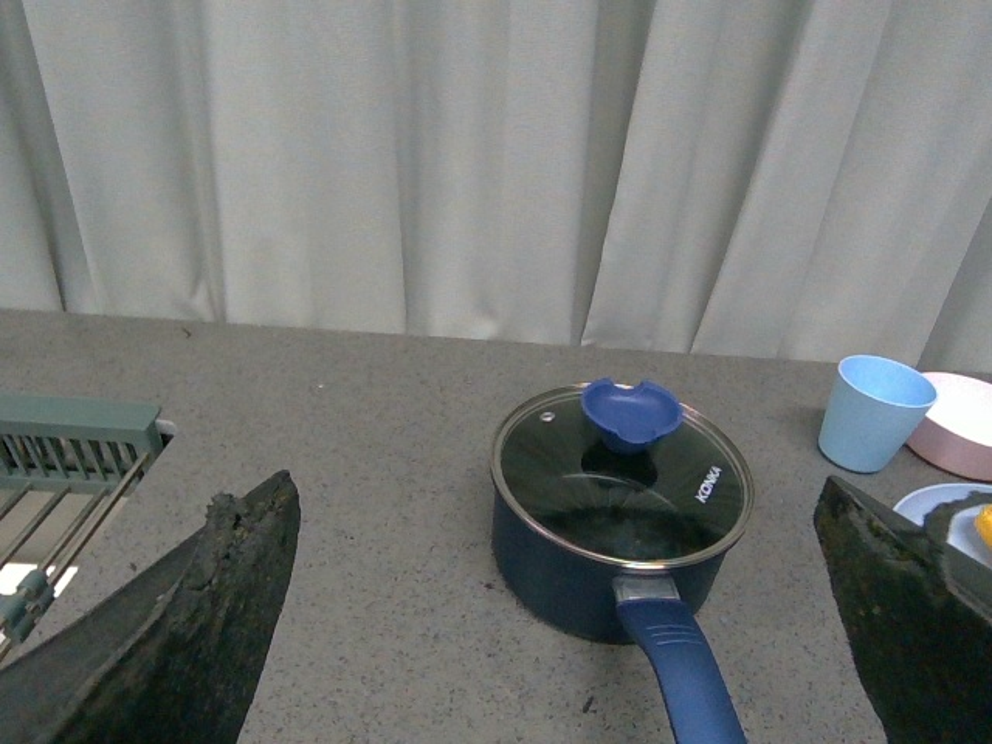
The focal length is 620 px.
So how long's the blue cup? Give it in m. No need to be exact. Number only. 0.10
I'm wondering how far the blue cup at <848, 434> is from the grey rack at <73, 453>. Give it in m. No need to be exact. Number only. 0.70
